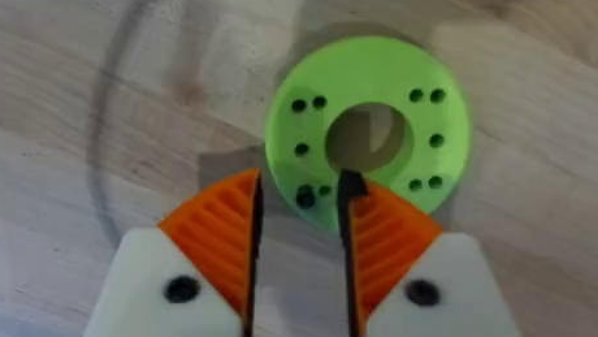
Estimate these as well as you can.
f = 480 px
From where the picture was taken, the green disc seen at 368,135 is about 21.7 cm away.
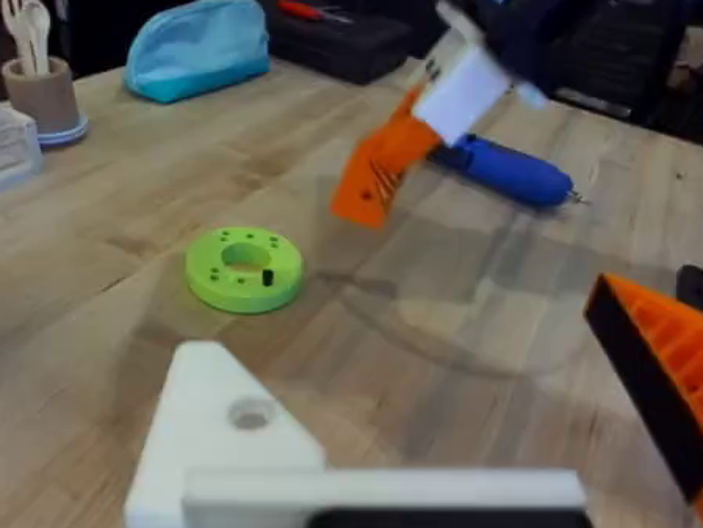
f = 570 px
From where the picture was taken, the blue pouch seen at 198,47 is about 69.0 cm away.
